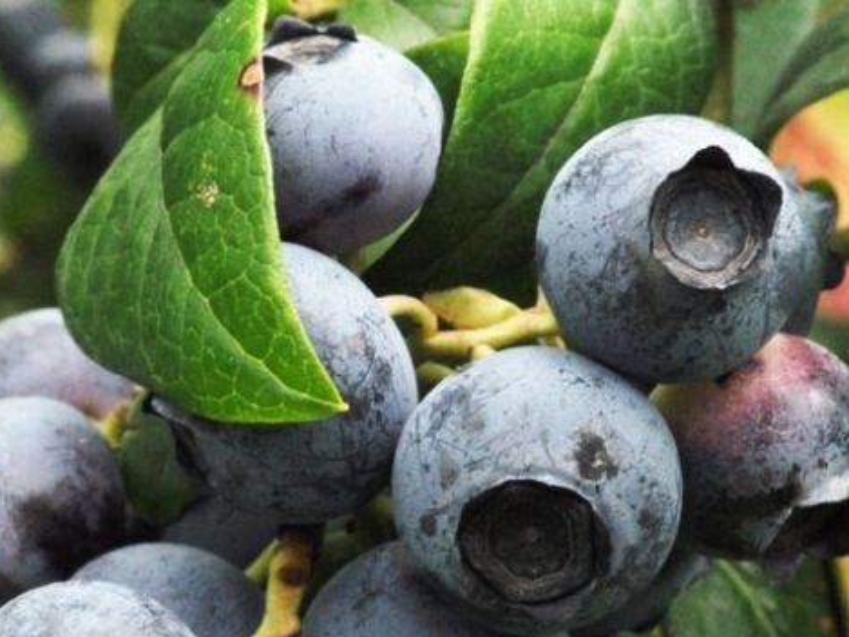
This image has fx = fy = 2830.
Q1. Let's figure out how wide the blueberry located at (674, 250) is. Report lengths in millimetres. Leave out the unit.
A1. 15

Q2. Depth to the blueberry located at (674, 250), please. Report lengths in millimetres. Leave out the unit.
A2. 155

